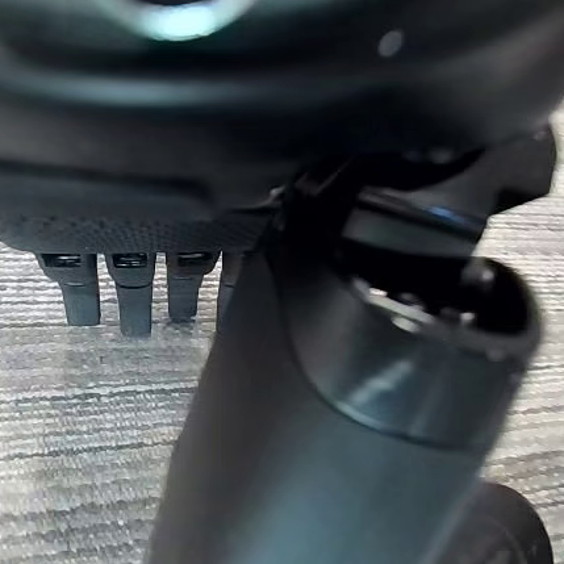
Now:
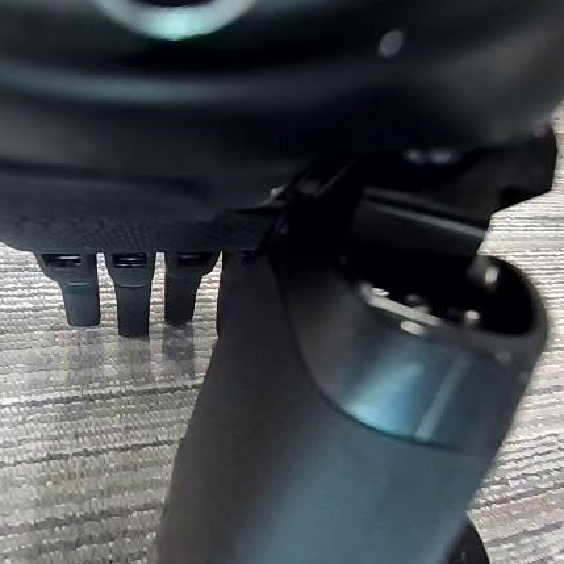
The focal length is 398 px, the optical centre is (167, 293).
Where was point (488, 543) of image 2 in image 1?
[553, 536]
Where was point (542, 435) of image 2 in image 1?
out of view
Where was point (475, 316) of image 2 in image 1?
on the gripper
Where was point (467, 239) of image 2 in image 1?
on the gripper
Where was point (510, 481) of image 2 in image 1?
out of view
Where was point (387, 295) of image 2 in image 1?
on the gripper
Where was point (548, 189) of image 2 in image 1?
on the gripper
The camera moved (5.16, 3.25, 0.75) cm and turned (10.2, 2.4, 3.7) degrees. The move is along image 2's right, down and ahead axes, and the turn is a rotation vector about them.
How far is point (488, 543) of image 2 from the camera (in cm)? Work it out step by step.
In image 1: (553, 536)
Lens distortion: small
Corrected for the turn = (553, 536) rotated by (-10.2, -2.4, -3.7) degrees = (587, 603)
Disparity in x = 587 - 488 = 99 px
Pixels from centre = 587 - 167 = 420 px
Depth = (focal length * move right - pixels from centre * move ahead) / disparity = (398 * 5.16 - 420 * 0.75) / 99 = (2053.68 - 315) / 99 = 1738.68 / 99 = 17.6 cm
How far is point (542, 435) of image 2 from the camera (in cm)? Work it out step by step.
In image 1: out of view, so can't triangulate
Depth by eye ~ 19.9 cm
